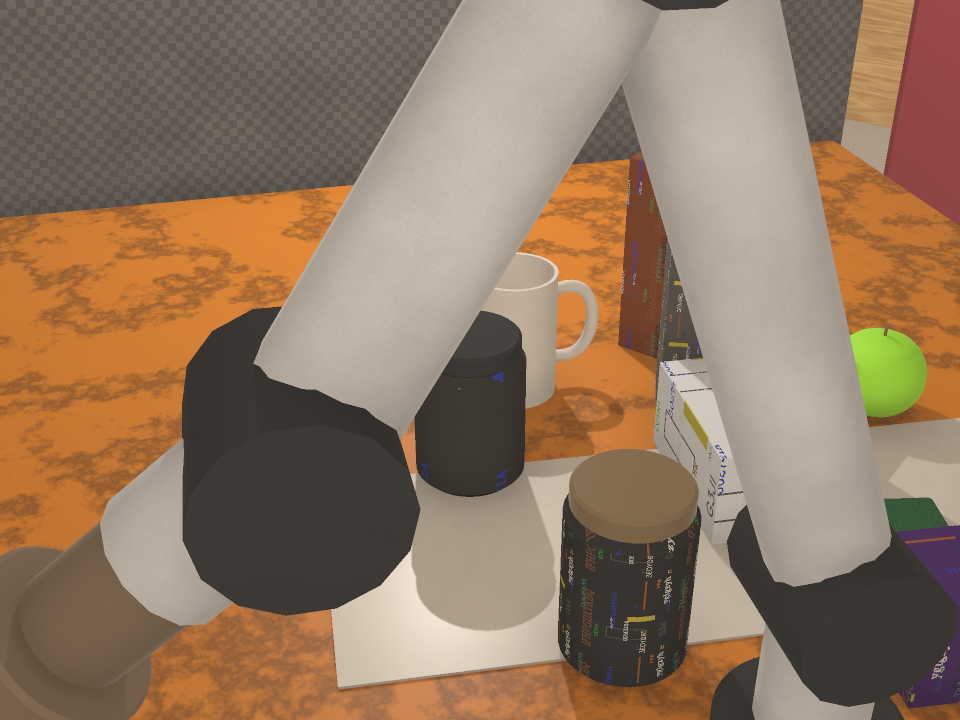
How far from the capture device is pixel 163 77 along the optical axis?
1255 millimetres

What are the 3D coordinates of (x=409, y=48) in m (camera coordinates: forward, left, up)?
(1.303, 0.078, 0.347)

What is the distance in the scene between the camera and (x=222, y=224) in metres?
1.27

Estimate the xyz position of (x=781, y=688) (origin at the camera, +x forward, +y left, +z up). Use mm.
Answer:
(585, -151, -164)

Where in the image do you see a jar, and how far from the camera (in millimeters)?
[476,413], 800 millimeters

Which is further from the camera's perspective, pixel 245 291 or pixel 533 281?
pixel 245 291

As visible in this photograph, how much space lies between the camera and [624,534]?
62.5 centimetres

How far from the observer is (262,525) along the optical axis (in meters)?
0.39

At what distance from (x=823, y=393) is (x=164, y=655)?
0.44 meters

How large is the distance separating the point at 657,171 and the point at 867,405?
53.7 centimetres

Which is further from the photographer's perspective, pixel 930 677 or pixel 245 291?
pixel 245 291

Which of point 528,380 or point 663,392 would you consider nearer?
point 663,392

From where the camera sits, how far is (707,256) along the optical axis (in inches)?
17.38

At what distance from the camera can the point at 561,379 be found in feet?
3.24

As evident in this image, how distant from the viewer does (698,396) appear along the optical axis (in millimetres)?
824

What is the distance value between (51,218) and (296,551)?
100.6cm

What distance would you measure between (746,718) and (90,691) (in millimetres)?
342

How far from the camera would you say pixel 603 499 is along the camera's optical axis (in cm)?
63.8
